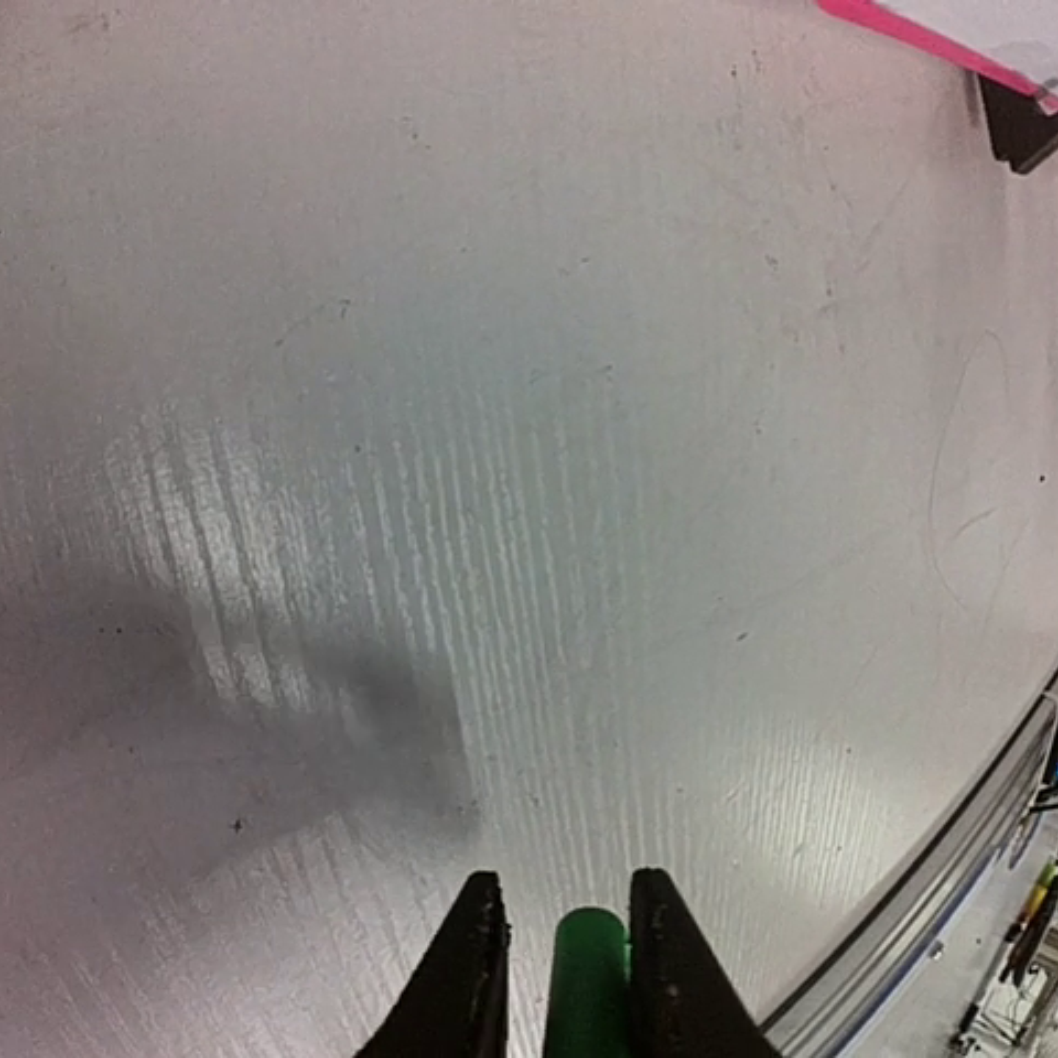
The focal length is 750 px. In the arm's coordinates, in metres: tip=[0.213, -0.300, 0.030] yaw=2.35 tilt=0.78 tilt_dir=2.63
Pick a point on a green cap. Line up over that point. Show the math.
Green cap: pixel (589, 981)
Spot straight below the gripper: (581, 895)
Error right in the picture: about -0.009 m
Error up in the picture: about -0.002 m
Picture right, in the arm's axes = (cos(yaw), sin(yaw)) = (cos(2.35), sin(2.35)) = (-0.703, 0.711)
Picture up, in the arm's axes = (-sin(yaw), cos(yaw)) = (-0.711, -0.703)
Move = error right * picture right + error up * picture up = -0.009 * (-0.703, 0.711) + (-0.002) * (-0.711, -0.703) = (0.008, -0.005) m
Goal = tip + move = (0.213, -0.300) + (0.008, -0.005) = (0.221, -0.305) m
Distance to move = sqrt(0.008^2 + (-0.005)^2) = 0.009 m
Lined up already (within 0.02 m)? 0.009 < 0.02, so yes
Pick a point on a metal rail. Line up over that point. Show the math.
Metal rail: pixel (995, 794)
Spot straight below the gripper: (581, 895)
Error right in the picture: about 0.316 m
Error up in the picture: about -0.161 m, ignoring height (the point only appears above the landing spot because of the viewpoint)
Picture right, in the arm's axes = (cos(yaw), sin(yaw)) = (cos(2.35), sin(2.35)) = (-0.703, 0.711)
Picture up, in the arm's axes = (-sin(yaw), cos(yaw)) = (-0.711, -0.703)
Move = error right * picture right + error up * picture up = 0.316 * (-0.703, 0.711) + (-0.161) * (-0.711, -0.703) = (-0.108, 0.338) m
Goal = tip + move = (0.213, -0.300) + (-0.108, 0.338) = (0.105, 0.038) m
Distance to move = sqrt((-0.108)^2 + 0.338^2) = 0.355 m
Lined up already (within 0.02 m)? 0.355 >= 0.02, so no
